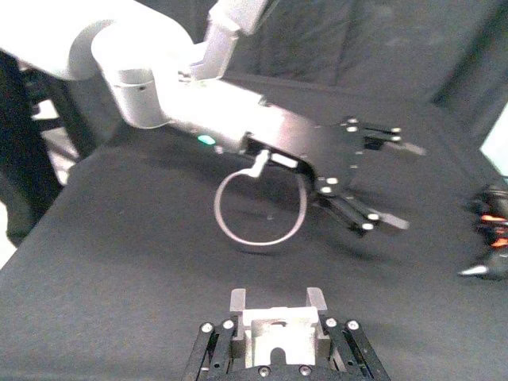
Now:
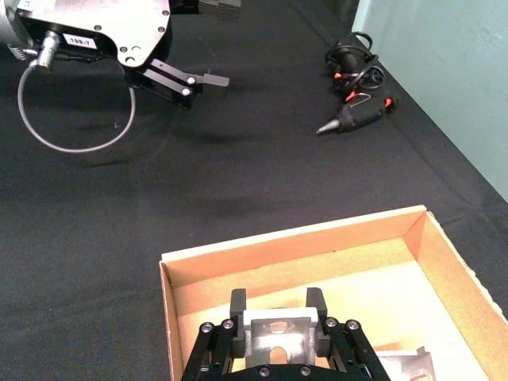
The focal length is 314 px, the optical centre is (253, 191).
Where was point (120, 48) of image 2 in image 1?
[319, 177]
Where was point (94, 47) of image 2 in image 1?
[292, 166]
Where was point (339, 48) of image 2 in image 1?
[492, 191]
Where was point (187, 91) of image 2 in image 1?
[369, 226]
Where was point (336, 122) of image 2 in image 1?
[485, 269]
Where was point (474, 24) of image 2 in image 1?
out of view
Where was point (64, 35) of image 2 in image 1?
[273, 154]
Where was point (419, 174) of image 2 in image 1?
out of view
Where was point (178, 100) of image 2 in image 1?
[355, 229]
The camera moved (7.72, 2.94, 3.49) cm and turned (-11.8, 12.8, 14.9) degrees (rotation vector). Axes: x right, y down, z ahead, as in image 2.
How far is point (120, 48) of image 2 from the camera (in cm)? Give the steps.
Same point in image 1: (319, 177)
Lens distortion: small
Corrected for the turn = (319, 177) rotated by (11.8, -12.8, -14.9) degrees = (235, 104)
Shift in x = 235 - 120 = 115 px
Pixels from centre = 235 - 253 = -18 px
Depth = (focal length * move right - pixels from centre * move ahead) / shift = (314 * 7.72 - (-18) * 3.49) / 115 = (2424.08 - (-62.82)) / 115 = 2486.9 / 115 = 21.6 cm
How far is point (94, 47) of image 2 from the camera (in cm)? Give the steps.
Same point in image 1: (292, 166)
Lens distortion: small
Corrected for the turn = (292, 166) rotated by (11.8, -12.8, -14.9) degrees = (205, 99)
Shift in x = 205 - 94 = 111 px
Pixels from centre = 205 - 253 = -48 px
Depth = (focal length * move right - pixels from centre * move ahead) / shift = (314 * 7.72 - (-48) * 3.49) / 111 = (2424.08 - (-167.52)) / 111 = 2591.6 / 111 = 23.3 cm
